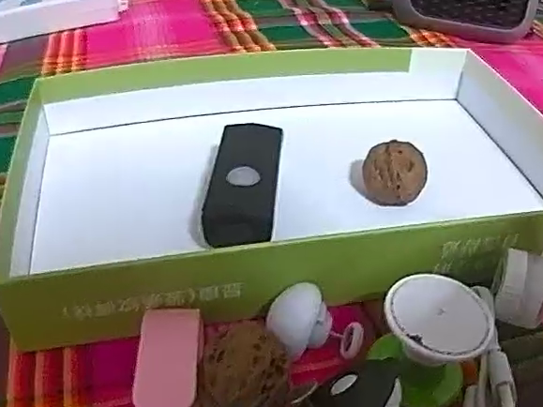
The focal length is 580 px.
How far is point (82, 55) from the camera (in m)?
0.361
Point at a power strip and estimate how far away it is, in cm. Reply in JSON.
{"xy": [50, 4], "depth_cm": 38.3}
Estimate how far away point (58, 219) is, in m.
0.233
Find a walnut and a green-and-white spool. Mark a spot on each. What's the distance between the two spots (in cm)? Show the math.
Walnut: at (395, 174), depth ≈ 24.1 cm
Green-and-white spool: at (437, 315), depth ≈ 16.9 cm
Gap in the image plane ≈ 5.5 cm
Depth gap = 24.1 - 16.9 = 7.2 cm
Straight-line distance = √(gap in the image plane² + depth gap²) = √(5.5² + 7.2²) = 9.1 cm
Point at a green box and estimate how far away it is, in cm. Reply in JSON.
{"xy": [173, 299], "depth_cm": 18.5}
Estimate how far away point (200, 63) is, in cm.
27.7
